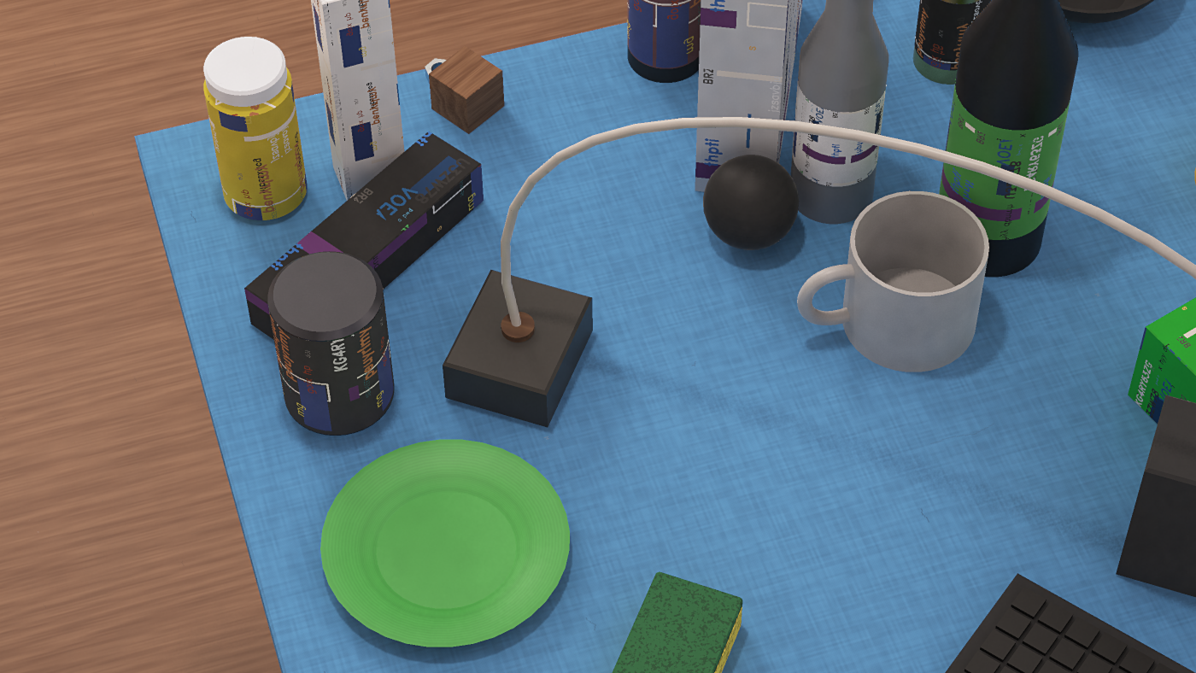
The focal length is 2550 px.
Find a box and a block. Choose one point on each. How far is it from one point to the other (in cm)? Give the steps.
Box: at (388, 217), depth ≈ 176.3 cm
Block: at (466, 90), depth ≈ 184.1 cm
Offset in the image plane ≈ 10.8 cm
Depth offset = 184.1 - 176.3 = 7.8 cm
Straight-line distance = √(offset in the image plane² + depth offset²) = √(10.8² + 7.8²) = 13.3 cm
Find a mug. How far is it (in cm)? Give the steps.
Location: (911, 260)
Opposite edges: (861, 353), (957, 202)
Size in the image = √((957 - 861)² + (353 - 202)²) = 179 px
True size ≈ 12.1 cm
Depth = focal length · true size / size in the image = 2550 · 12.1 / 179 = 172.4 cm
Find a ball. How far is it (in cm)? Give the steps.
Location: (751, 202)
Opposite edges: (703, 202), (798, 202)
Size in the image = 798 - 703 = 95 px
True size ≈ 6.5 cm
Depth = focal length · true size / size in the image = 2550 · 6.5 / 95 = 174.5 cm
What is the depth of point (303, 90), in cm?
298.6
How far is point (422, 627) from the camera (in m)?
1.591
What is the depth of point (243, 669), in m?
2.502
